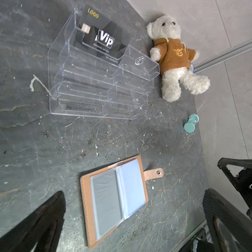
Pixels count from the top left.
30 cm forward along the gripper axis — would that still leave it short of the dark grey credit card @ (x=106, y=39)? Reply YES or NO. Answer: NO.
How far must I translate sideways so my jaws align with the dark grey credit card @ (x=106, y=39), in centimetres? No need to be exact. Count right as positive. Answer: -4
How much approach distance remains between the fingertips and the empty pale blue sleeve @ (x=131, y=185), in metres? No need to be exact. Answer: 0.15
